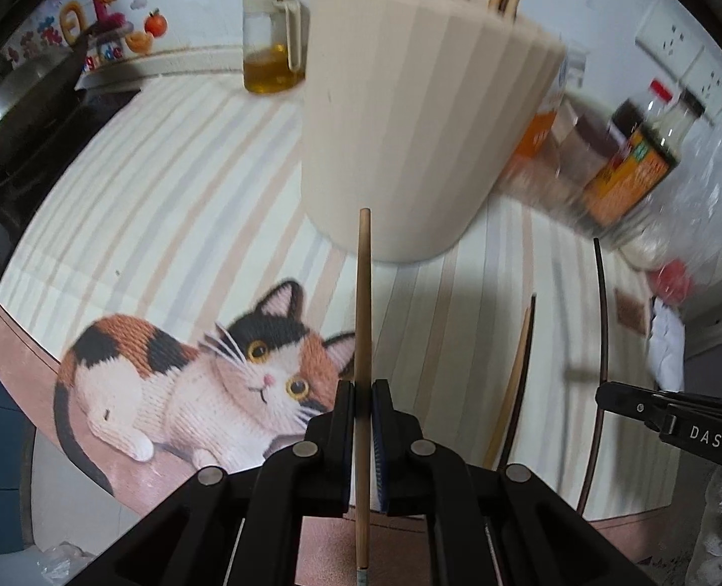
<question>Please tell me the depth of the beige holder @ 423,134 as seen from the camera. A rough figure will do.</question>
<answer>14 cm</answer>
<question>What is the Euclidean distance between the light wooden chopstick @ 364,294 and the beige holder @ 423,134? A rough figure will do.</question>
<answer>9 cm</answer>
<question>Distance of the light wooden chopstick @ 364,294 from the lens? A rough figure will do.</question>
<answer>14 cm</answer>
<question>How far from the camera would you say the surface at 592,327 is? A rough figure will do.</question>
<answer>26 cm</answer>
<question>Is it the case that the surface at 312,295 is closer to the camera than the surface at 362,467? Reply YES or NO.</question>
<answer>NO</answer>
<question>Depth reading at the surface at 587,436? A rough figure will do.</question>
<answer>22 cm</answer>
<question>The surface at 592,327 is how far from the surface at 312,295? A rough figure will do.</question>
<answer>30 cm</answer>
